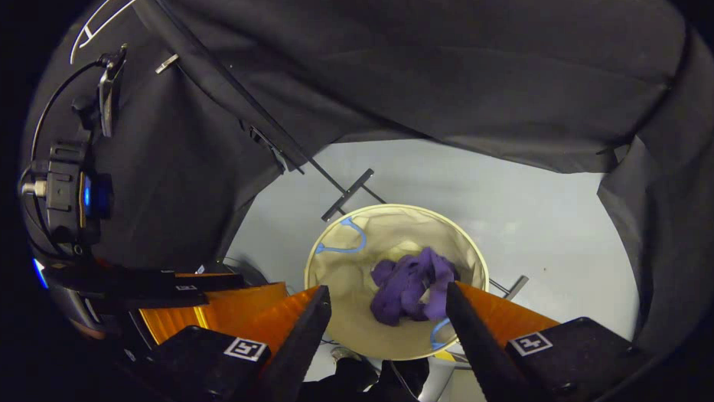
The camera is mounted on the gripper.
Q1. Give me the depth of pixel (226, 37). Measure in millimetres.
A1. About 525 millimetres.

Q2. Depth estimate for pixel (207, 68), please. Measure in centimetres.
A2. About 64.7 centimetres.

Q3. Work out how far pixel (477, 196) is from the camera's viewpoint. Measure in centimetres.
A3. About 82.5 centimetres.

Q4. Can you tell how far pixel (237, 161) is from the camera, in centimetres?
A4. About 118.1 centimetres.

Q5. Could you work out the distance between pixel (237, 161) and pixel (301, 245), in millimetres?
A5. About 608 millimetres.

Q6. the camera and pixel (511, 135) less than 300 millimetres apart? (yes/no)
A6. No.

